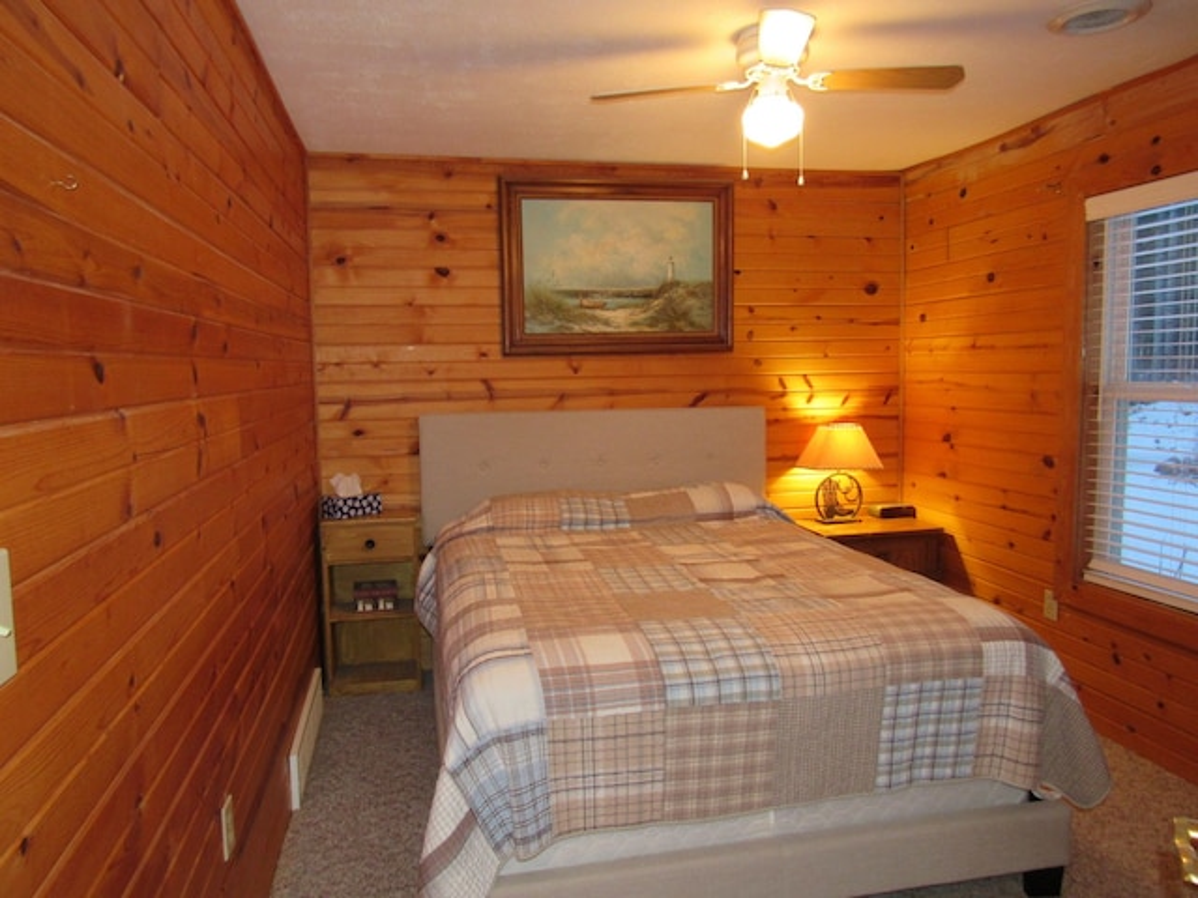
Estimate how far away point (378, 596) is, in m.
3.713
